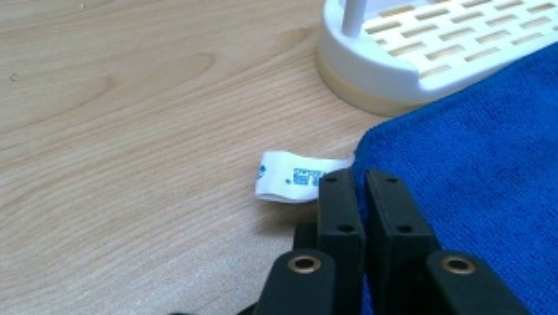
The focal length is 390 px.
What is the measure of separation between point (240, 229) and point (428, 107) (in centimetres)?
9.0

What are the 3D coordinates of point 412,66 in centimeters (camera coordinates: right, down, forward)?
(5.1, -3.5, 14.7)

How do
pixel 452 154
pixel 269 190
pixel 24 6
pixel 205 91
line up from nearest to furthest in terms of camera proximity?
pixel 269 190 → pixel 452 154 → pixel 205 91 → pixel 24 6

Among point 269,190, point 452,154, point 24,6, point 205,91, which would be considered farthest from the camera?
point 24,6

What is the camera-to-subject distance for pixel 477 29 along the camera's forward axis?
0.186 metres

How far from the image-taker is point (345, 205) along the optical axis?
0.284 ft

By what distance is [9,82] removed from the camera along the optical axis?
0.549 ft

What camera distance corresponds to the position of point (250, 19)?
0.666ft

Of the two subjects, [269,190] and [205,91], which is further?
[205,91]

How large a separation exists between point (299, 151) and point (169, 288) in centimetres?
6.7

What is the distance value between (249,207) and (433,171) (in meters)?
0.070

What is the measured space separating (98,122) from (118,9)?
7.3cm

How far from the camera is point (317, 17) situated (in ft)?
0.680

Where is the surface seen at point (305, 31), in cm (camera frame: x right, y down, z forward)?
(1.4, -6.2, 19.9)

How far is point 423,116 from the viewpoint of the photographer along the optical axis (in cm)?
15.6

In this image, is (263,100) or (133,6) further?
(133,6)

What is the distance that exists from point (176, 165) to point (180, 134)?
14mm

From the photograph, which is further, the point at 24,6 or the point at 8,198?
the point at 24,6

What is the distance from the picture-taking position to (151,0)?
0.683ft

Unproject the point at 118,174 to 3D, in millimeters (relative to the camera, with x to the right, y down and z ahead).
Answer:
(-55, 6, 142)

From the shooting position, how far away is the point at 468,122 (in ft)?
0.513

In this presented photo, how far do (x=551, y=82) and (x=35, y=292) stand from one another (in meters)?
0.215

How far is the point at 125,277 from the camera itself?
0.119 m
